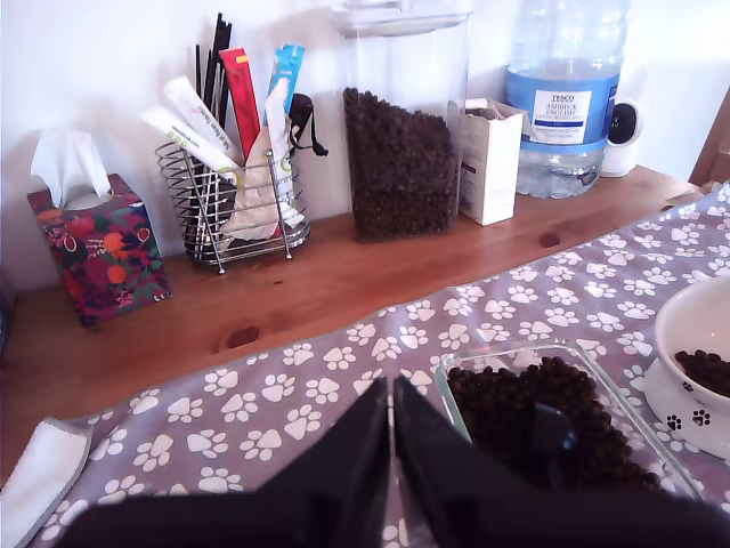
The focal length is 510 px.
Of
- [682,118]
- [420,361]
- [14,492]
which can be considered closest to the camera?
[14,492]

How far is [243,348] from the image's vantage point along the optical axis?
1.700 feet

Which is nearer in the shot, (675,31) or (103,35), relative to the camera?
(103,35)

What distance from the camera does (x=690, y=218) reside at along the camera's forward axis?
68.5cm

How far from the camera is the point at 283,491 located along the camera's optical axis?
7.8 centimetres

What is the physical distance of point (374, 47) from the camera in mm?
567

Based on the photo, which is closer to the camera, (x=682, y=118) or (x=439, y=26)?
(x=439, y=26)

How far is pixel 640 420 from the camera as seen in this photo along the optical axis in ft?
1.123

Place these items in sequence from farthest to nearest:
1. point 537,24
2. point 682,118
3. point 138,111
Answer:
point 682,118, point 537,24, point 138,111

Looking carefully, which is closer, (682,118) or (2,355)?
(2,355)

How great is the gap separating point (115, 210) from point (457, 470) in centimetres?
53.2

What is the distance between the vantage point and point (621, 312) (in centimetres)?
53.1

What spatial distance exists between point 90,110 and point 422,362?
44.8cm

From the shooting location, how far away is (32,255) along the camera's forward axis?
616 millimetres

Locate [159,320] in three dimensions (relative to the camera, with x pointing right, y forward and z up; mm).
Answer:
(-234, 567, -44)

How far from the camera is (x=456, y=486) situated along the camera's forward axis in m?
0.079

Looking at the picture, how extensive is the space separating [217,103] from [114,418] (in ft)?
1.135

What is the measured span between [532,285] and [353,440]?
20.38 inches

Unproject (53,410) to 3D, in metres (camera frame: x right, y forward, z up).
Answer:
(-0.283, 0.459, -0.115)

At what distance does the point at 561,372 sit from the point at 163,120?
434 mm

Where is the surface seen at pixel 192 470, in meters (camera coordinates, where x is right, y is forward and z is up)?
(-0.137, 0.393, -0.144)

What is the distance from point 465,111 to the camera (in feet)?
2.275

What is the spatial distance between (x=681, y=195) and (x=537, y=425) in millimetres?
576
